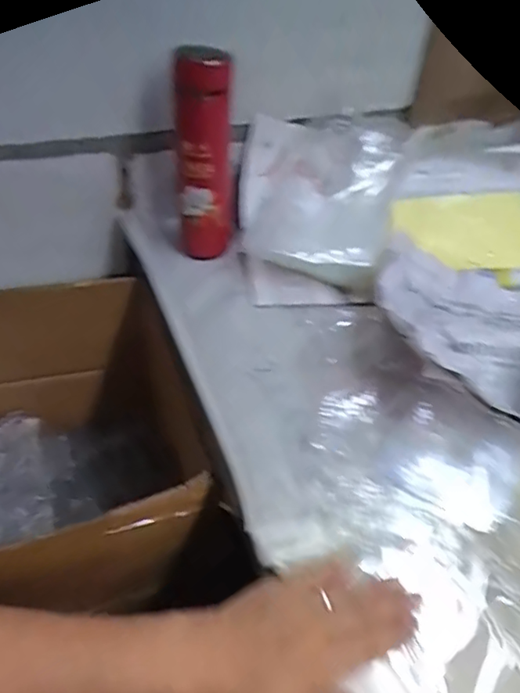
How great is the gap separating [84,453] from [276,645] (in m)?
0.52

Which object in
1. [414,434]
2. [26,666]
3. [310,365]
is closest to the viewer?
[26,666]

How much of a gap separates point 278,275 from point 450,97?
0.41m

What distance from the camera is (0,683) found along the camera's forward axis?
13.13 inches

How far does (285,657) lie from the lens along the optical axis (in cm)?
33.9

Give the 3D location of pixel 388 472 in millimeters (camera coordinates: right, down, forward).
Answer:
(110, 109, 470)

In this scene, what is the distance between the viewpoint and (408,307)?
1.835 feet

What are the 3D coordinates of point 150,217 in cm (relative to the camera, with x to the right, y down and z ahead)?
(-14.9, -17.5, 74.5)

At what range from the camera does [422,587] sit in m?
0.40

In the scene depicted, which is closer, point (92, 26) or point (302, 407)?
point (302, 407)

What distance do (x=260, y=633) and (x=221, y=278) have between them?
0.42 meters

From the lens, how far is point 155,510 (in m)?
0.47

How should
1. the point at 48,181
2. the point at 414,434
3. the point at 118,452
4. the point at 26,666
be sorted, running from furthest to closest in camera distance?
the point at 118,452
the point at 48,181
the point at 414,434
the point at 26,666

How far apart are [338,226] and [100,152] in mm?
314

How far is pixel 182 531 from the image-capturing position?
0.50 metres

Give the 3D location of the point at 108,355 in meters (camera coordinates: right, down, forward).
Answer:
(-0.210, 0.012, 0.758)

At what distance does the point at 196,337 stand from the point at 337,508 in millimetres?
245

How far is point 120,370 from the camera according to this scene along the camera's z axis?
2.537 feet

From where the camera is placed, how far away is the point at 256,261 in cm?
67.4

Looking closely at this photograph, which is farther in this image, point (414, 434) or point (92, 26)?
point (92, 26)

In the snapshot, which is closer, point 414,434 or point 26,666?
point 26,666

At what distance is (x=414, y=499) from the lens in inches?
17.94

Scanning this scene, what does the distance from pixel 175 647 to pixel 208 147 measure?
1.647 ft
